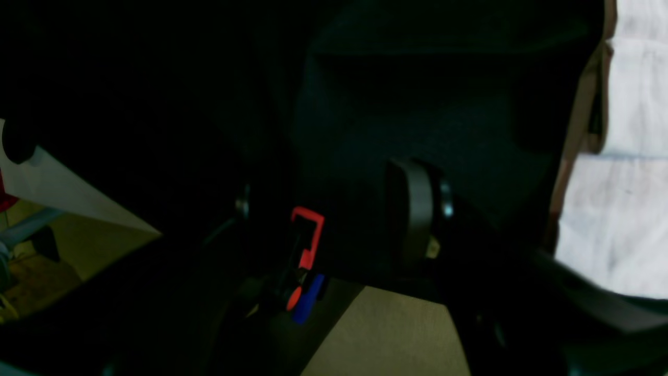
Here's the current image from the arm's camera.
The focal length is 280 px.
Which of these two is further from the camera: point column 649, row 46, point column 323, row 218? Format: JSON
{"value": "point column 323, row 218"}

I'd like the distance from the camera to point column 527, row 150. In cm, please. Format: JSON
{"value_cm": 16.5}

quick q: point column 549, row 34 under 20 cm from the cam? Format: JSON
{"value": true}

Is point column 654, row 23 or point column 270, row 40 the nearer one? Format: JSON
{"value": "point column 654, row 23"}

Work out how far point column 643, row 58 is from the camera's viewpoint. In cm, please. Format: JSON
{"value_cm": 12.9}

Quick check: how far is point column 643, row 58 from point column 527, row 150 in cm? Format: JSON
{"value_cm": 6.1}

